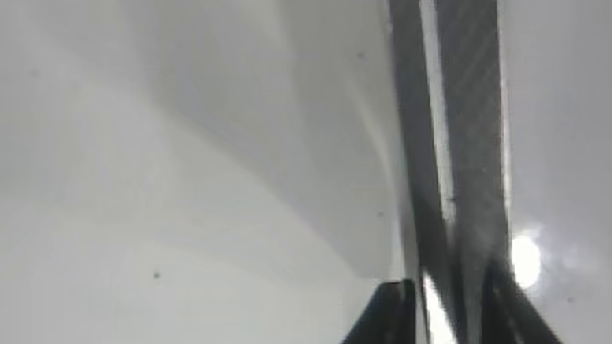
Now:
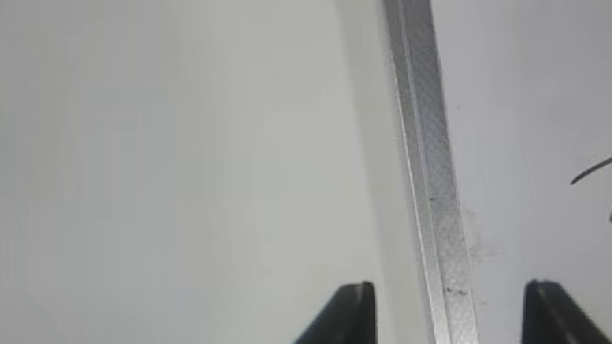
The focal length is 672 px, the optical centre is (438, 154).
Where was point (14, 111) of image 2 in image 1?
out of view
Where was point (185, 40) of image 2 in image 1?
out of view
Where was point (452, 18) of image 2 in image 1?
out of view
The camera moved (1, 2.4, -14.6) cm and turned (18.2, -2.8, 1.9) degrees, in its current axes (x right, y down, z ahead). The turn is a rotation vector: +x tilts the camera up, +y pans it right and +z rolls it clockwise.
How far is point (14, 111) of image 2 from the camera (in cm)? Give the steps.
Match in image 1: out of view, so can't triangulate
Estimated depth ≈ 23.6 cm
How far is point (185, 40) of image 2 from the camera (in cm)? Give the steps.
Match in image 1: out of view, so can't triangulate
Estimated depth ≈ 23.5 cm
